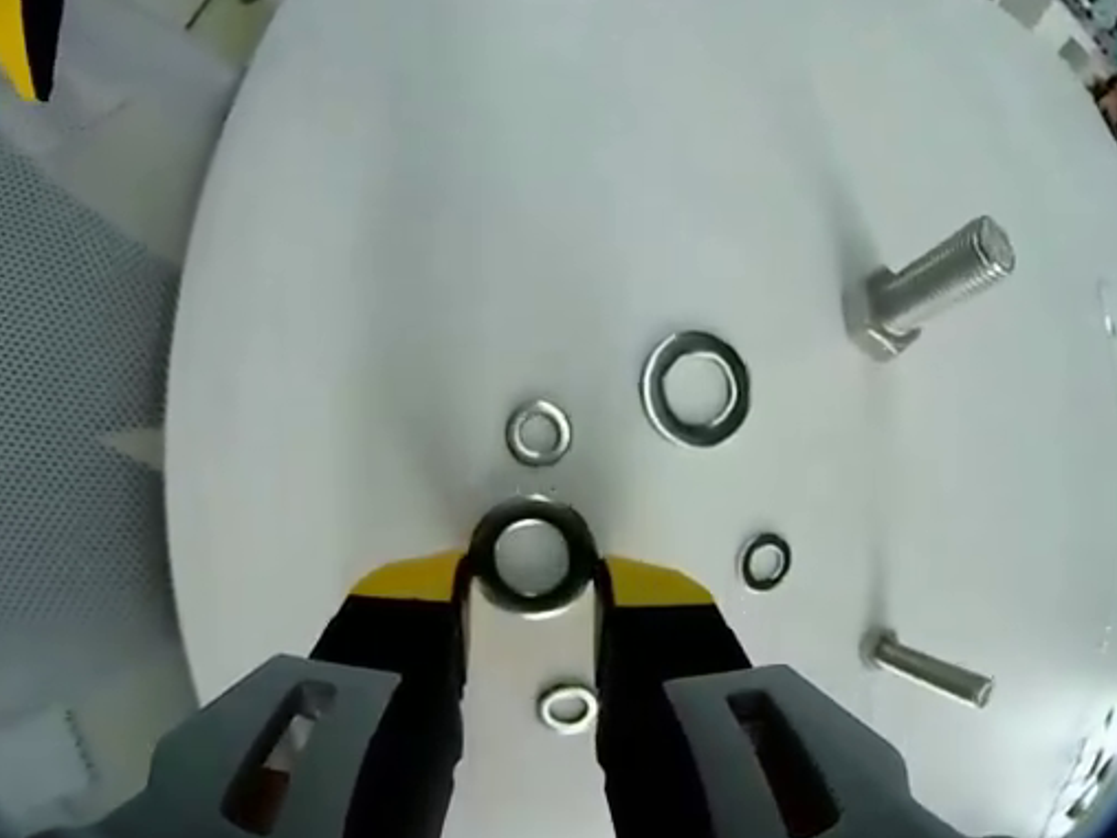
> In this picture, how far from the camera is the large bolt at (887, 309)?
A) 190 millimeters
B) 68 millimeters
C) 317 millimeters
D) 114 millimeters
D) 114 millimeters
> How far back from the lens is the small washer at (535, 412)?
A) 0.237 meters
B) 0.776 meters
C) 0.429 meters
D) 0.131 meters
D) 0.131 meters
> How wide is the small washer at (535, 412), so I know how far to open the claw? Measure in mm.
18 millimeters
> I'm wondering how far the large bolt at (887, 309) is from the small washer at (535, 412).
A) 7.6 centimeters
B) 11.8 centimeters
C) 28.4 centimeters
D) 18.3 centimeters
B) 11.8 centimeters
